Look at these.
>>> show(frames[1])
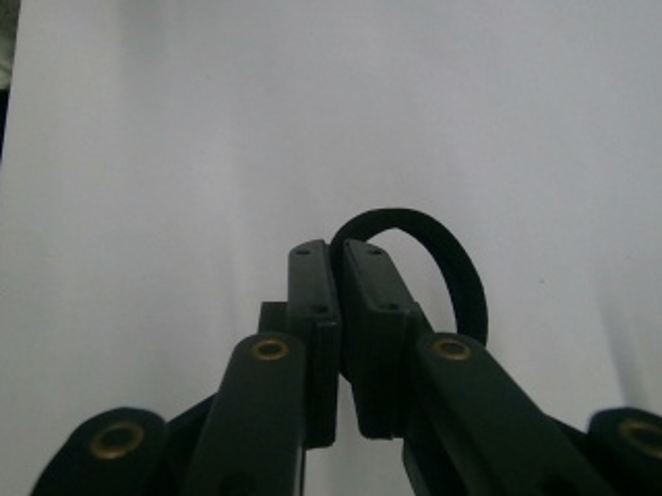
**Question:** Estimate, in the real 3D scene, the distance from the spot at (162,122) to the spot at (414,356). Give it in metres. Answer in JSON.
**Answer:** {"value_m": 0.137}

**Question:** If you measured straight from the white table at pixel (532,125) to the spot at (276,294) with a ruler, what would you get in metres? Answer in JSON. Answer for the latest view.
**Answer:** {"value_m": 0.138}

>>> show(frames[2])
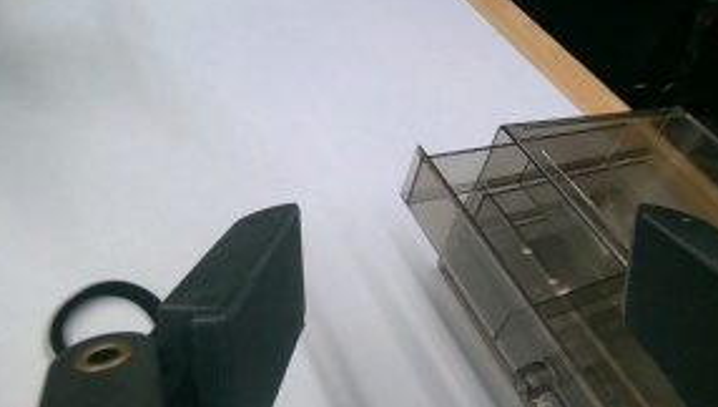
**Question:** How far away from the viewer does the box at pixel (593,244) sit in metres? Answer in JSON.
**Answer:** {"value_m": 0.209}

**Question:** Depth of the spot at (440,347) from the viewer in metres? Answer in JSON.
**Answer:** {"value_m": 0.275}

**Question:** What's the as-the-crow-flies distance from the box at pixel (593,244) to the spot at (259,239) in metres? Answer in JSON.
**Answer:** {"value_m": 0.164}

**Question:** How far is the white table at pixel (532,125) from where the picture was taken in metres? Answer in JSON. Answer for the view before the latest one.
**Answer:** {"value_m": 0.205}

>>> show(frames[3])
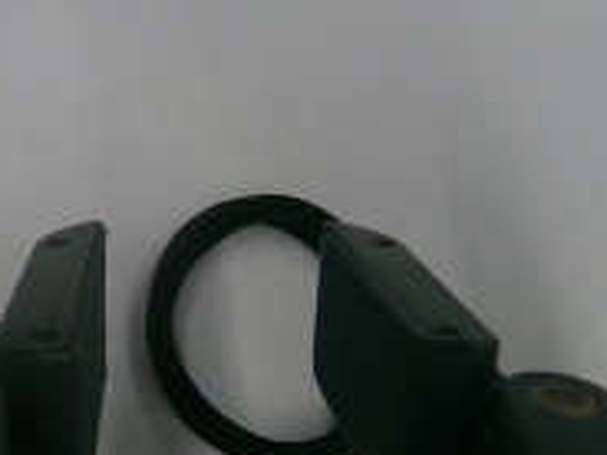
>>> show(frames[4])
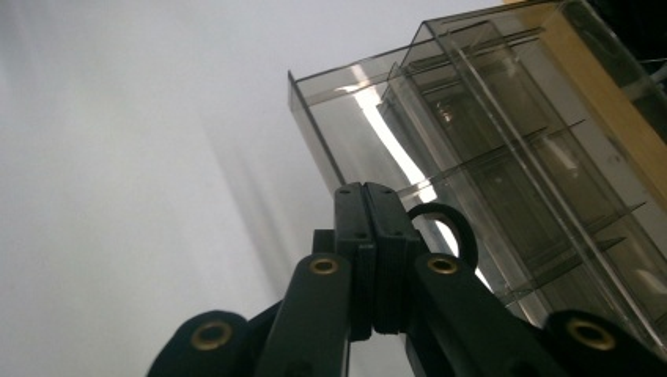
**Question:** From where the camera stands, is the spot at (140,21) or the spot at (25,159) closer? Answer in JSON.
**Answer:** {"value": "spot at (25,159)"}

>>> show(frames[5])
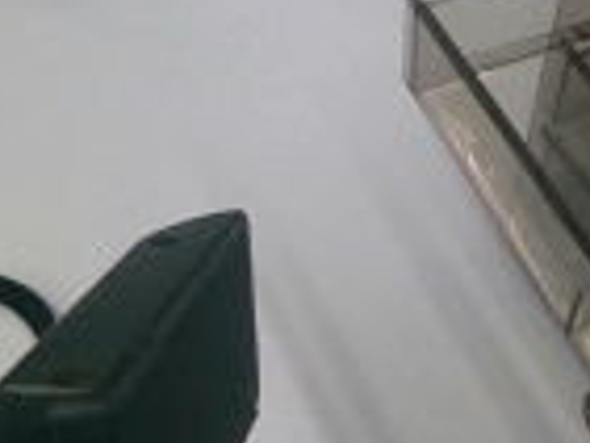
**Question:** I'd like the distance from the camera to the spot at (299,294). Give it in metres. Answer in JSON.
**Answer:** {"value_m": 0.272}

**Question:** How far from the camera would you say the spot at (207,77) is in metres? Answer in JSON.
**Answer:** {"value_m": 0.325}

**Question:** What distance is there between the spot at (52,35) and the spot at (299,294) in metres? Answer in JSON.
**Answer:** {"value_m": 0.140}

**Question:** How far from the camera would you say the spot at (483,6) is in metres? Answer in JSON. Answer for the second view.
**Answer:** {"value_m": 0.617}

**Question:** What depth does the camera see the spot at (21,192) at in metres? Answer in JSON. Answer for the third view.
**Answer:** {"value_m": 0.122}

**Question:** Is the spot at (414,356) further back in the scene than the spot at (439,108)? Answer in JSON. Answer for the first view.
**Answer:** {"value": false}

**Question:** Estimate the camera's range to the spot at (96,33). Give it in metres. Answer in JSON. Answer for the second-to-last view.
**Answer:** {"value_m": 0.267}

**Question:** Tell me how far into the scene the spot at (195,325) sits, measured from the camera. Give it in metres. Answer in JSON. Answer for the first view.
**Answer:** {"value_m": 0.148}

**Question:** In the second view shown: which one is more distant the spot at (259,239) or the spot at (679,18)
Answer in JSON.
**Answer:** {"value": "spot at (679,18)"}

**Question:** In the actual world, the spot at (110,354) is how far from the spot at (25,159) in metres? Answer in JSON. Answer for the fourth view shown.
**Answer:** {"value_m": 0.140}

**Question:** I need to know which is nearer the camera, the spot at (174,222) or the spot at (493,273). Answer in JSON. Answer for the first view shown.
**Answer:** {"value": "spot at (174,222)"}

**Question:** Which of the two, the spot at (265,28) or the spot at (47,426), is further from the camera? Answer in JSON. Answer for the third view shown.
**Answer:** {"value": "spot at (265,28)"}

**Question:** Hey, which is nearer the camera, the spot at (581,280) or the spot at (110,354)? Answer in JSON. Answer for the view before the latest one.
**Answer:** {"value": "spot at (581,280)"}

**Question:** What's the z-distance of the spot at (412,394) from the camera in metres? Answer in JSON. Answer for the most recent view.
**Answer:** {"value_m": 0.250}

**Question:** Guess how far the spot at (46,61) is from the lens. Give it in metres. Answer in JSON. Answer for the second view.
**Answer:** {"value_m": 0.375}

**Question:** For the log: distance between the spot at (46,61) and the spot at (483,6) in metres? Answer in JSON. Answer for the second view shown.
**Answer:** {"value_m": 0.442}

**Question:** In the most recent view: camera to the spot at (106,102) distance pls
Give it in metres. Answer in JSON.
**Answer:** {"value_m": 0.320}

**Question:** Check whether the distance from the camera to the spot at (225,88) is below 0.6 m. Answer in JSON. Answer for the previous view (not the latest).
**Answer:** {"value": true}

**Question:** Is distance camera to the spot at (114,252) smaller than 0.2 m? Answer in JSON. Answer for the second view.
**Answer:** {"value": false}

